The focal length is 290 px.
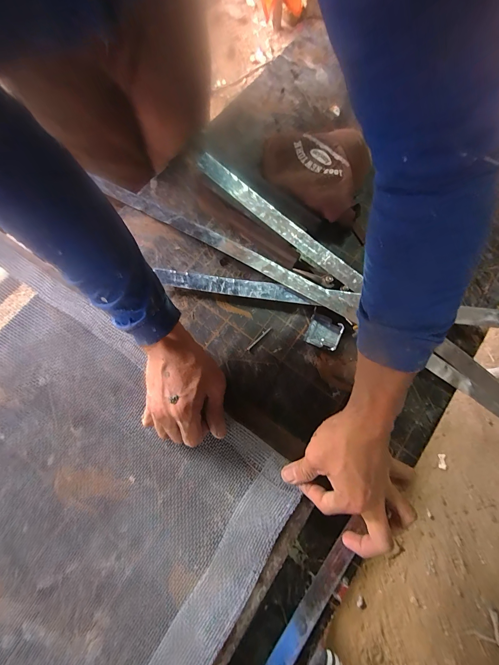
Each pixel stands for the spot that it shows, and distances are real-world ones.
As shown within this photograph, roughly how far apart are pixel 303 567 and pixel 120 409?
318mm

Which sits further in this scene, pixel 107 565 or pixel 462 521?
pixel 462 521

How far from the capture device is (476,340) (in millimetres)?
457

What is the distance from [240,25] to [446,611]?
9.043 ft

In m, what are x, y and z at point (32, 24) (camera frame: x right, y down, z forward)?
(-0.272, -0.387, 0.361)

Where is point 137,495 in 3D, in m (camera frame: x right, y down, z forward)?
(-0.148, 0.215, 0.381)

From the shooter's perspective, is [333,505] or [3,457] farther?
[3,457]

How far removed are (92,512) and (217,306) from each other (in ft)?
1.066

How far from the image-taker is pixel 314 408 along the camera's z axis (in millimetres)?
414

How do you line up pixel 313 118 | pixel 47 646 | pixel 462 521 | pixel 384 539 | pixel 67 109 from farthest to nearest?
pixel 462 521 > pixel 313 118 > pixel 67 109 > pixel 47 646 > pixel 384 539

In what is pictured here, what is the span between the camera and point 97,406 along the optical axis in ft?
1.325

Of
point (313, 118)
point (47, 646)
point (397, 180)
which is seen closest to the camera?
point (397, 180)

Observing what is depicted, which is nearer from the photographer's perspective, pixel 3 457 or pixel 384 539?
pixel 384 539

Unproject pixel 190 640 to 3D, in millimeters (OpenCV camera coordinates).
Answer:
(-67, 347, 325)

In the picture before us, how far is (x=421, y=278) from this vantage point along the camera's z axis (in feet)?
0.760

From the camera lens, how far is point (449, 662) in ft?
2.717

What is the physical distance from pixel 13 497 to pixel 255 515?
0.315 metres

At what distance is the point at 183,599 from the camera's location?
0.342m

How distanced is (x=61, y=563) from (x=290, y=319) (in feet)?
1.438

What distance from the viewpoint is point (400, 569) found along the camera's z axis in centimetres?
89.3

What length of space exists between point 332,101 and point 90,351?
2.113 feet

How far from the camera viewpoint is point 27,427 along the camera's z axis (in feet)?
1.295

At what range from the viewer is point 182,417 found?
1.075 ft
